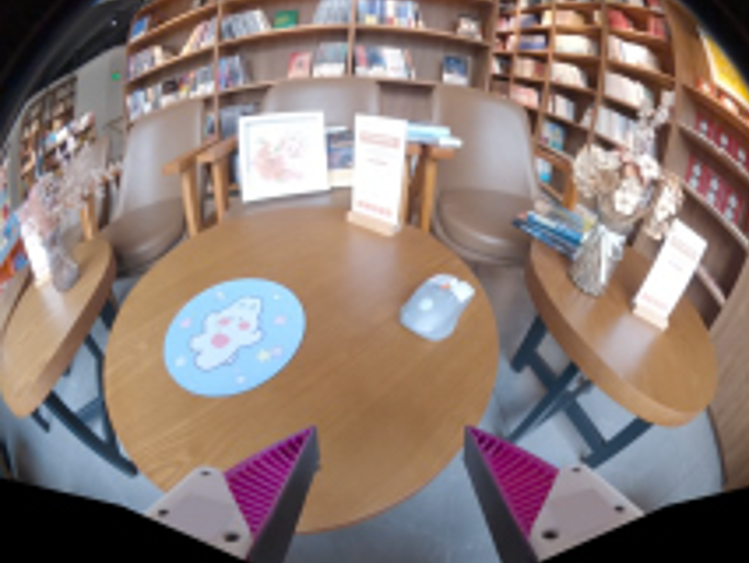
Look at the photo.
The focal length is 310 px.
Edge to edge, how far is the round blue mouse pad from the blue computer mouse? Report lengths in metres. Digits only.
0.124

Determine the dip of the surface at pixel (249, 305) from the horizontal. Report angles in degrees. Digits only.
1

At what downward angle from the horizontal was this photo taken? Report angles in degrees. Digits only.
38

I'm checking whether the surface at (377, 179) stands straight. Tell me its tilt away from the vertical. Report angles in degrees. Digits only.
1

